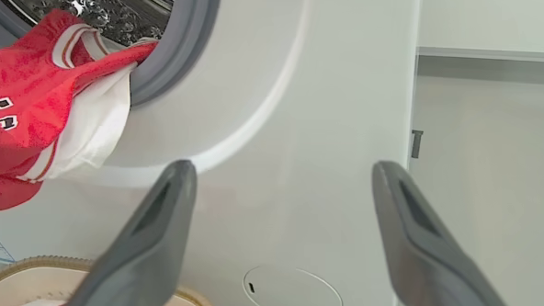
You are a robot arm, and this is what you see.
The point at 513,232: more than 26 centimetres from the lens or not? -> yep
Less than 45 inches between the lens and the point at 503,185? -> yep
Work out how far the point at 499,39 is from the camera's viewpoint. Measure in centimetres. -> About 80.9 centimetres.
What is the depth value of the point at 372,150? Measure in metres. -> The camera is 0.312 metres from the point at 372,150.
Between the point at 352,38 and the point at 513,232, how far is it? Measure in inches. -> Approximately 17.7 inches.
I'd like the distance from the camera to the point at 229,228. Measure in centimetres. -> Approximately 40.1 centimetres.
